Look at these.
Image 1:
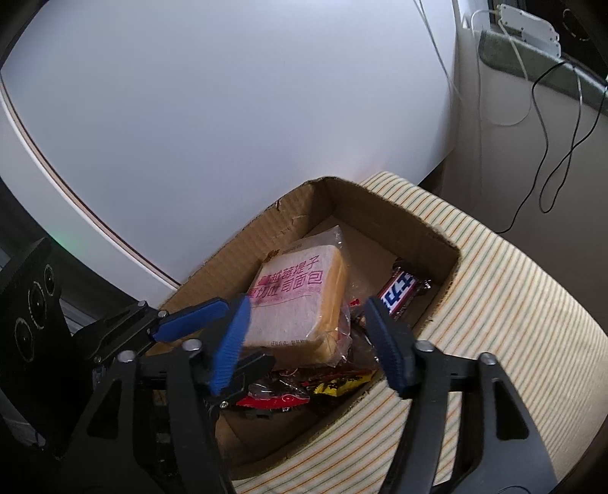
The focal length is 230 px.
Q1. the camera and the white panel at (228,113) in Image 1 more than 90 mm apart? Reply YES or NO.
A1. YES.

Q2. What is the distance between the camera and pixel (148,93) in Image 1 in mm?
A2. About 112 mm.

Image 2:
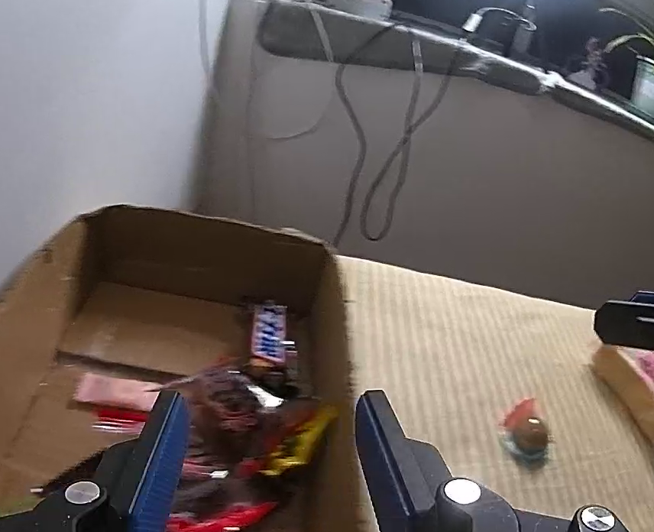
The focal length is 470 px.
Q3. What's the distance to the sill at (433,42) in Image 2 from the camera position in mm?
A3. About 590 mm.

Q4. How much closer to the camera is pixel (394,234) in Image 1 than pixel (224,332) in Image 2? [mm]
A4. 86 mm.

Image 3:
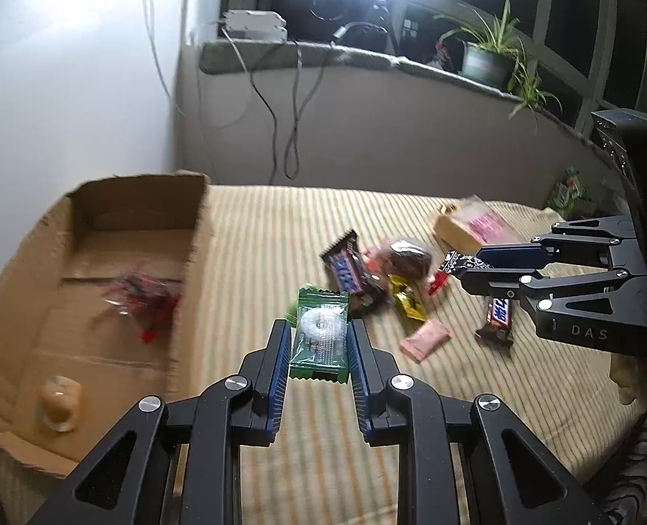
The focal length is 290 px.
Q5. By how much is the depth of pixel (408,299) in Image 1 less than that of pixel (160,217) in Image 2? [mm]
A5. 114 mm.

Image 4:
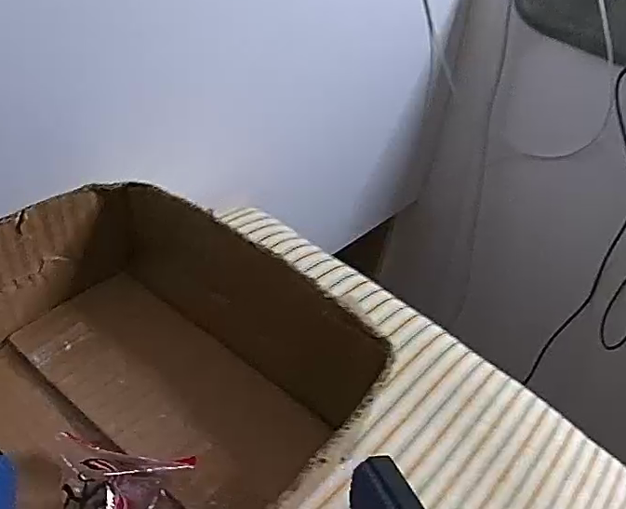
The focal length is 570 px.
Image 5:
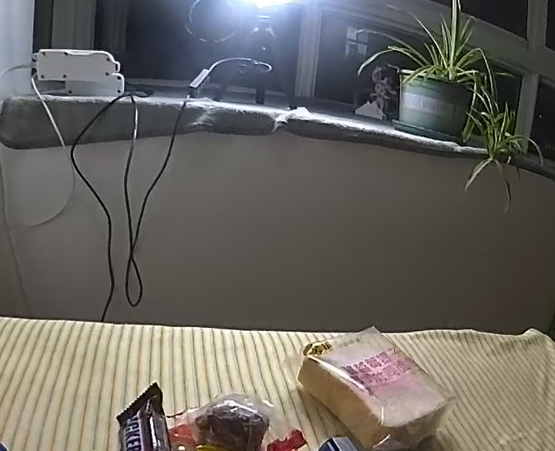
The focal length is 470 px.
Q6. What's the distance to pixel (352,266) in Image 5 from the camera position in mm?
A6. About 797 mm.

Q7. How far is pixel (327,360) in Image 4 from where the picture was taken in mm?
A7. About 235 mm.

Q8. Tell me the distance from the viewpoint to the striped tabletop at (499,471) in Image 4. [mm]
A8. About 249 mm.

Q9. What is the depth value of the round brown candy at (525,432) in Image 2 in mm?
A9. About 273 mm.

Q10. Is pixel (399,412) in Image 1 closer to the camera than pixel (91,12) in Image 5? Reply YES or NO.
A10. YES.

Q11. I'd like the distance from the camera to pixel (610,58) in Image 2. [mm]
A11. About 1147 mm.

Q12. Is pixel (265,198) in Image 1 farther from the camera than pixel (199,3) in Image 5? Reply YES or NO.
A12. NO.

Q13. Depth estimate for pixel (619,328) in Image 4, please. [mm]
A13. About 542 mm.

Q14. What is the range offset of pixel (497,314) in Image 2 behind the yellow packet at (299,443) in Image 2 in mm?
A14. About 189 mm.

